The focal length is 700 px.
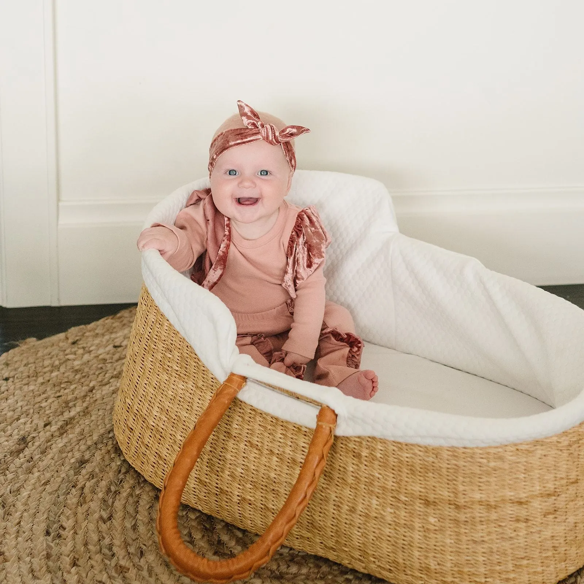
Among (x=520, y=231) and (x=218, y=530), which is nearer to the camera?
(x=218, y=530)

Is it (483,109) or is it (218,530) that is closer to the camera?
(218,530)

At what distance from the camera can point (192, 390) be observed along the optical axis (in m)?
1.01

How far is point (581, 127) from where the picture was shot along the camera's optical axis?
1.75 metres

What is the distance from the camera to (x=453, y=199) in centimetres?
175

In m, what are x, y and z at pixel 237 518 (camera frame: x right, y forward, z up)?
(-0.08, 1.02, -0.33)

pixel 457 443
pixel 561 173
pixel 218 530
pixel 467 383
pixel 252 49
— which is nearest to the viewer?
pixel 457 443

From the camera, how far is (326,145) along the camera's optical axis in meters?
1.63

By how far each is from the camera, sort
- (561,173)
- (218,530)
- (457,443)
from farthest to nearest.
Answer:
1. (561,173)
2. (218,530)
3. (457,443)

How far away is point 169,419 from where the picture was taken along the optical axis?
1.05 meters

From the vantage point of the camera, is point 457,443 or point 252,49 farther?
point 252,49

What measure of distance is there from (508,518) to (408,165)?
1.02 m

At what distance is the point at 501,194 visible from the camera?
1.77 meters

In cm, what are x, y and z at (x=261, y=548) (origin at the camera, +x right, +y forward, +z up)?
(-4, 80, -29)

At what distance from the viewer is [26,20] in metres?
1.39

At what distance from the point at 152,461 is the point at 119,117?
2.60 ft

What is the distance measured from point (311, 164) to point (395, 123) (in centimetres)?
22

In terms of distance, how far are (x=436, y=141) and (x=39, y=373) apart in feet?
3.40

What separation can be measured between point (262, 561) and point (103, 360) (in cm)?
74

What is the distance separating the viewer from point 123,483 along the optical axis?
1.12 metres

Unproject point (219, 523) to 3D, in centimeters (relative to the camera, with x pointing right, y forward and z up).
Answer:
(-11, 106, -35)

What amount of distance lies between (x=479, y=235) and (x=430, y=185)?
19cm

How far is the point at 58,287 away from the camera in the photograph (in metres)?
1.64
